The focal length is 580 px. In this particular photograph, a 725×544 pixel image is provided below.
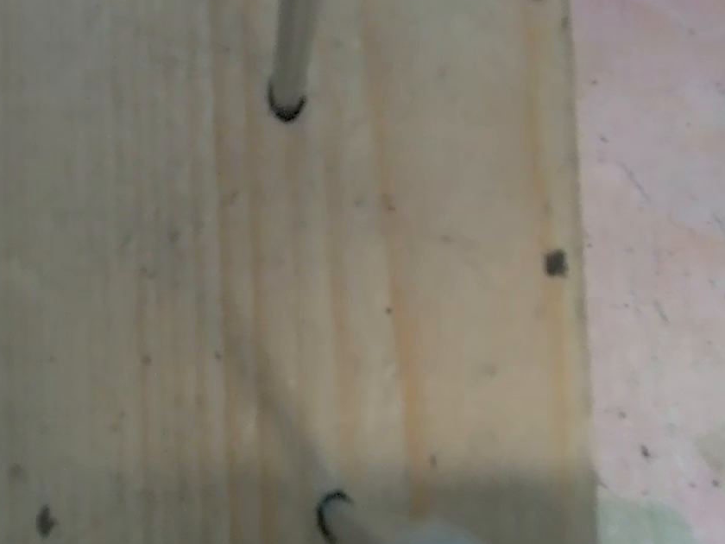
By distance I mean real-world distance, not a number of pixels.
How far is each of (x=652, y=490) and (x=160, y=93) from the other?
0.109 meters

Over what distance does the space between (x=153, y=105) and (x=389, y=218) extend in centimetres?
3.4

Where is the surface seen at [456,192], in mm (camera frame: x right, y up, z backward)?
(11, 9, -78)

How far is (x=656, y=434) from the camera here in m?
0.117

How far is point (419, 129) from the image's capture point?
0.257 feet

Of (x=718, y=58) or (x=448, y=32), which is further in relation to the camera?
(x=718, y=58)

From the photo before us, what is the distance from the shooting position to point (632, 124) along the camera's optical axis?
123 millimetres

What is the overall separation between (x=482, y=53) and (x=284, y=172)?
0.099 ft

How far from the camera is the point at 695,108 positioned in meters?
0.126

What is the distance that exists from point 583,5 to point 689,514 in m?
0.093

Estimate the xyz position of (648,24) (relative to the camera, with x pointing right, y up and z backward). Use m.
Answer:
(0.055, 0.045, -0.126)

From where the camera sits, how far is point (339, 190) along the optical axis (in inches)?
3.00

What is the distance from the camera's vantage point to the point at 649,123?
12.4cm

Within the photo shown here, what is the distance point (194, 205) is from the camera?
0.073 m

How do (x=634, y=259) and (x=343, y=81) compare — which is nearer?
(x=343, y=81)

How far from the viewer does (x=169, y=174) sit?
74 millimetres
